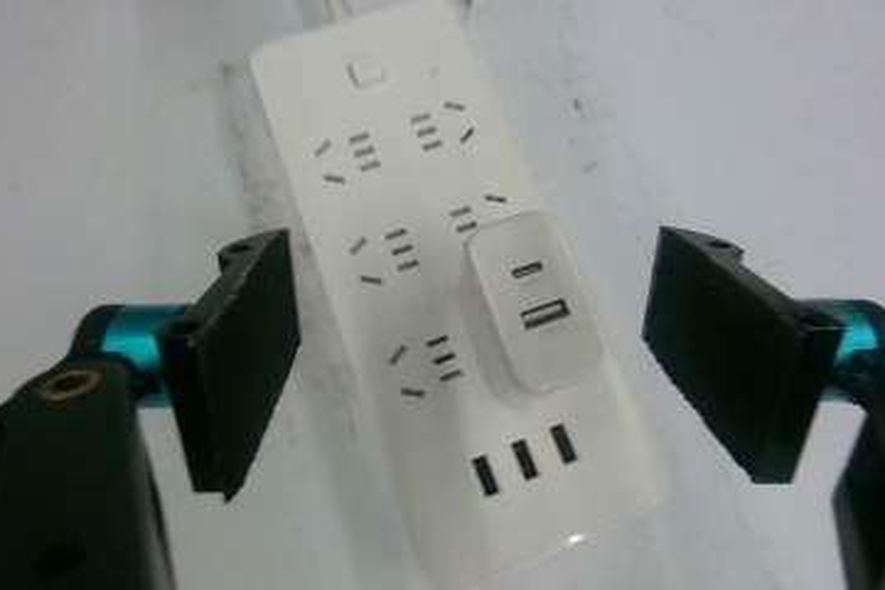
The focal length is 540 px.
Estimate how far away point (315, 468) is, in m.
0.197
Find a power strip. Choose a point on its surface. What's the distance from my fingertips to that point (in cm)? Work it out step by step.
Where the fingertips would meet: pixel (471, 325), depth ≈ 11.2 cm
Power strip: pixel (492, 389), depth ≈ 17.8 cm
Forward = object depth - fingertip depth = 17.8 - 11.2 = 6.6 cm
Right of the fingertips ≈ 1.2 cm
Down from the fingertips ≈ 2.5 cm
Straight-line distance = √(forward² + right² + down²) = √(6.6² + 1.2² + 2.5²) = 7.2 cm
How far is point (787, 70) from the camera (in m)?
0.253
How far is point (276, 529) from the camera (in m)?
0.191
